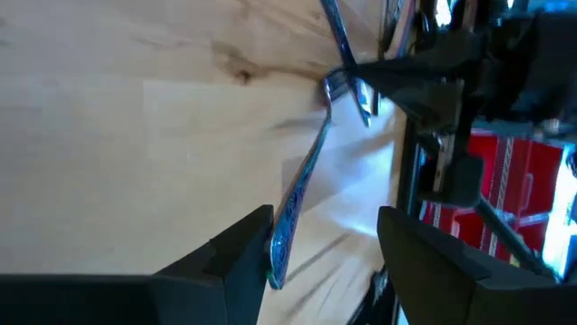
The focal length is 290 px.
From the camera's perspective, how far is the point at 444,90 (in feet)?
0.703

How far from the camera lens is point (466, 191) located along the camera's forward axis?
20.3cm

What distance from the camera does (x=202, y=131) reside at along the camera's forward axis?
131 millimetres

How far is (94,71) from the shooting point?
91 millimetres

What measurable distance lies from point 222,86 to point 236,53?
0.060ft

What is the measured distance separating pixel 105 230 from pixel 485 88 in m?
0.244

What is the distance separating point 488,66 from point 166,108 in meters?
0.219

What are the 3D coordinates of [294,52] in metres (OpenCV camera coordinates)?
(0.004, -0.068, 0.181)

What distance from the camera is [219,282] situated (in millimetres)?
54

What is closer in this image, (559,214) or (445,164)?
(445,164)

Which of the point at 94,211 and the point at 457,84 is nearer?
the point at 94,211

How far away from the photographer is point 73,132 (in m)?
0.089

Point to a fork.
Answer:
(302, 184)

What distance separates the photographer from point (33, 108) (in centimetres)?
8.0

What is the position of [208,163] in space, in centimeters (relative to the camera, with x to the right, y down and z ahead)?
(-3.7, 0.1, 13.7)

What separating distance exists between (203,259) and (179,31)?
0.090 meters

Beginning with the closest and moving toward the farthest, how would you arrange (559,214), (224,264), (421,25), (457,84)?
(224,264)
(457,84)
(421,25)
(559,214)

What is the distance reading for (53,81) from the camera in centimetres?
8.3
